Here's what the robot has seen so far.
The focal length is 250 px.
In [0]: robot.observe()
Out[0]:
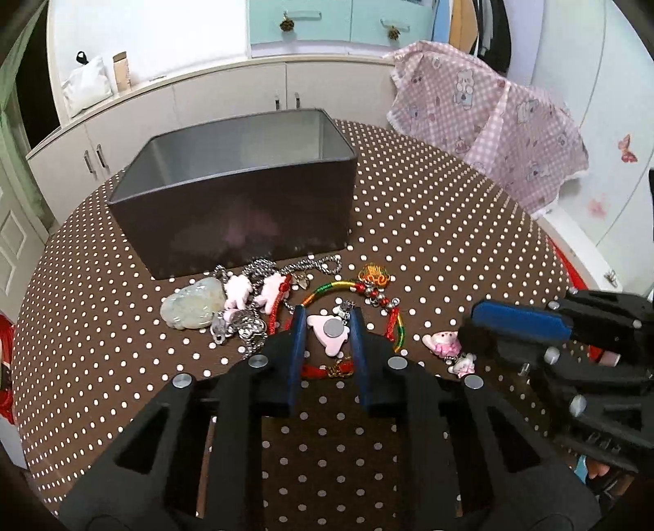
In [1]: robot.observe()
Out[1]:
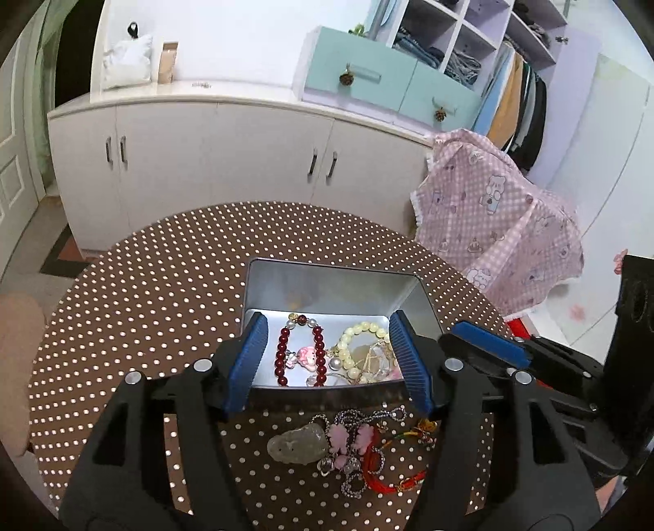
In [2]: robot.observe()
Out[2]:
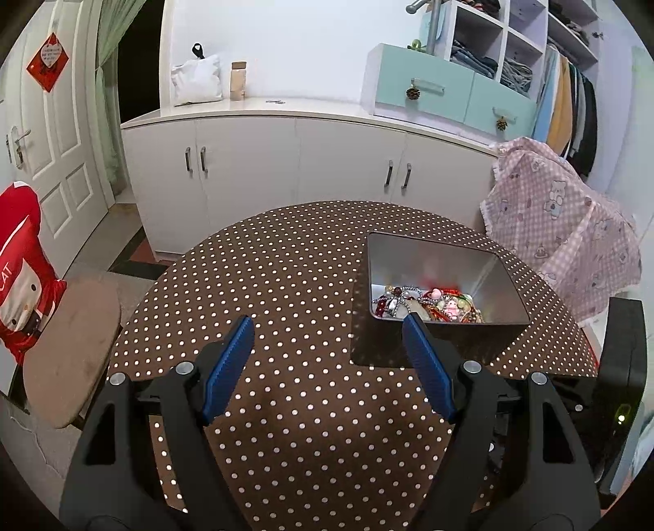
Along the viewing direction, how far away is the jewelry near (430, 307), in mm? 225 mm.
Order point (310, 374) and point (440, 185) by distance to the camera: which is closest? Point (310, 374).
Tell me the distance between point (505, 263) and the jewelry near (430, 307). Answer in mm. 197 mm.
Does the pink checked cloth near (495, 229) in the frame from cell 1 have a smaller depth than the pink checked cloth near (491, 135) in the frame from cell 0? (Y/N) N.
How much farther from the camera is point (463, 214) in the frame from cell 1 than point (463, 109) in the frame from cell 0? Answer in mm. 195 mm.
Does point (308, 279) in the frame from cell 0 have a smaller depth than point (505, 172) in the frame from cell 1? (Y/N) Y.
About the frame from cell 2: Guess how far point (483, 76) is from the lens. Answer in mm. 648 mm.
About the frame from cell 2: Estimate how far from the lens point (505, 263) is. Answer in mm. 315 mm.
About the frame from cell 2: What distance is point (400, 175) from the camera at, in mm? 847 mm.
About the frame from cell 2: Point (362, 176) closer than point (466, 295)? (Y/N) N.
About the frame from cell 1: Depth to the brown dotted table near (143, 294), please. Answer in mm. 184 mm.
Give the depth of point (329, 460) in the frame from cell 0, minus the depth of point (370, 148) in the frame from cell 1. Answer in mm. -727 mm.
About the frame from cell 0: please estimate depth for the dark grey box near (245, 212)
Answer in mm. 125 mm.
